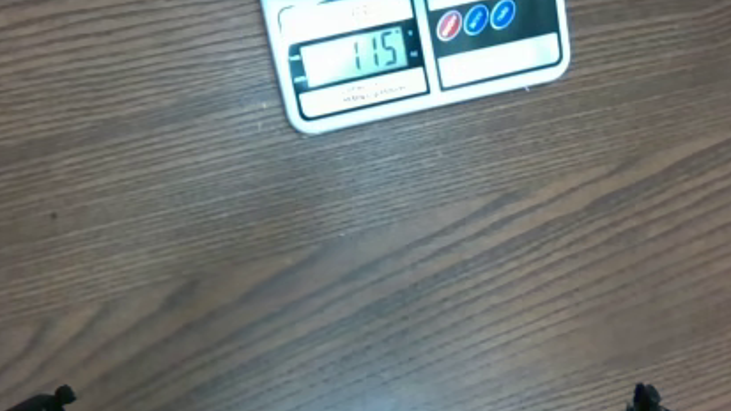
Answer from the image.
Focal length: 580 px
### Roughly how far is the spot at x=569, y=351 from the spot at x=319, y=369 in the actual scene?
145 millimetres

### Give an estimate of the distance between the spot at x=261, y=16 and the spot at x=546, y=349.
244 millimetres

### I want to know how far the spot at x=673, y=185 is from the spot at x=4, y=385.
389 millimetres

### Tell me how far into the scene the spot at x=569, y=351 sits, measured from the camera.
334 millimetres

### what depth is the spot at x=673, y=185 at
336 millimetres

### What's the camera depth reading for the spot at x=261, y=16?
304 millimetres

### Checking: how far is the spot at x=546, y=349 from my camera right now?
333 millimetres

